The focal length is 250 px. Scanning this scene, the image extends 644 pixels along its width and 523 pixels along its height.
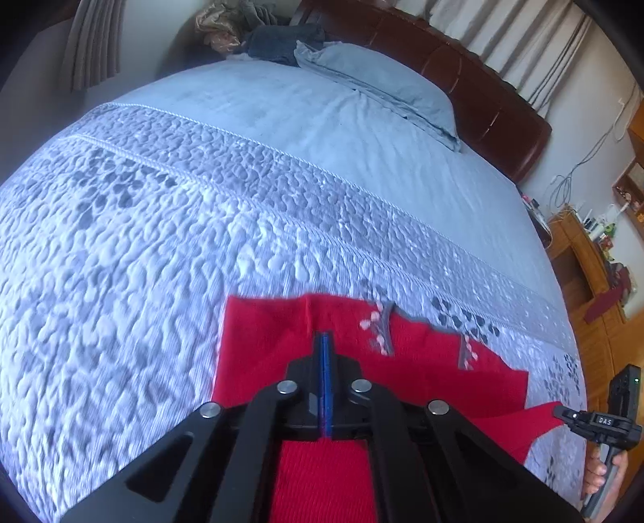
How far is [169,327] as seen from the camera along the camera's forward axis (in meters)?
0.191

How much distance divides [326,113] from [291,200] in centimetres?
41.5

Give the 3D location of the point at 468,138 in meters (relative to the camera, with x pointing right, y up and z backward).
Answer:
(0.920, 0.844, -1.169)

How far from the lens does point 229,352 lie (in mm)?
194

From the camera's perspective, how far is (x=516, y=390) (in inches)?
11.36

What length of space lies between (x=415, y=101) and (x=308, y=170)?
2.720ft

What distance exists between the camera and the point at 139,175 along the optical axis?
0.831 feet

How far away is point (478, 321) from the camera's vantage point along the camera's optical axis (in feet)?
1.253

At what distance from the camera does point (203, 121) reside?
36.7 centimetres

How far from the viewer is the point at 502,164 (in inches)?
47.64

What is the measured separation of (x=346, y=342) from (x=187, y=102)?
0.570 meters

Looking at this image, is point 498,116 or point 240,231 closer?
point 240,231

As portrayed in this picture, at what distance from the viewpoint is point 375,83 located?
79.7cm

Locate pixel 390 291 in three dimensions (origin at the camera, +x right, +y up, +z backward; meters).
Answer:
(0.096, -0.025, -0.336)

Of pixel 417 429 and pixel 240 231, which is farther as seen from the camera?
pixel 240 231

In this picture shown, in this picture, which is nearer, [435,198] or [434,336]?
[434,336]

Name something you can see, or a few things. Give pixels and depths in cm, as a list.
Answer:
- bed (201,209): 27.2 cm

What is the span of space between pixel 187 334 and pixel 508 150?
1.877 m
